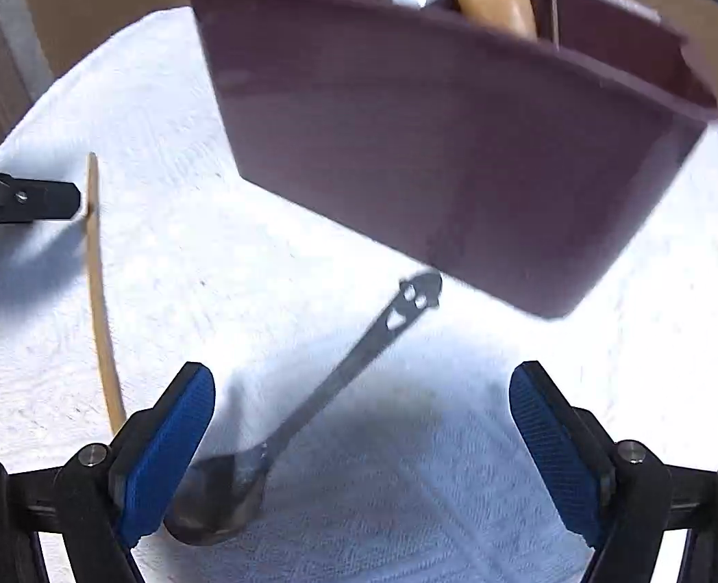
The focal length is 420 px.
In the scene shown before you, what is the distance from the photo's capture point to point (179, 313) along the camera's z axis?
0.528 ft

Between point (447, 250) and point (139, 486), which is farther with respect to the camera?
point (447, 250)

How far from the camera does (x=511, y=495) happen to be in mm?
123

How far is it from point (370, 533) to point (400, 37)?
145 millimetres

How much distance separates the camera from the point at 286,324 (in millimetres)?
159

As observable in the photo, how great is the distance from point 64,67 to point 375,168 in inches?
26.38

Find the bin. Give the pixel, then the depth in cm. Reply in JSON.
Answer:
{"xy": [435, 142], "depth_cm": 11.8}

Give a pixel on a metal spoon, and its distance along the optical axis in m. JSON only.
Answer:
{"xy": [329, 387], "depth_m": 0.146}

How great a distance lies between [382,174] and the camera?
0.464ft

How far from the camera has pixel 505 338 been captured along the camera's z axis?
154 mm

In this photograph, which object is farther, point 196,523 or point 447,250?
point 447,250

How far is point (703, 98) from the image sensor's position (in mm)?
76

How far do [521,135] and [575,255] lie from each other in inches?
1.80

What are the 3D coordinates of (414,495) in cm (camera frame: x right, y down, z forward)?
(1.8, 6.7, 12.5)

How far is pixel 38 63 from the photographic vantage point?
1.525 ft

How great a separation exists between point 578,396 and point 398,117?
118 millimetres

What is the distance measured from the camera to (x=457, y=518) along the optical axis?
121 mm

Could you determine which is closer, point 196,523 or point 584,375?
point 196,523

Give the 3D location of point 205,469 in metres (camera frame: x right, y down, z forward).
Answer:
(-0.052, 0.062, 0.129)
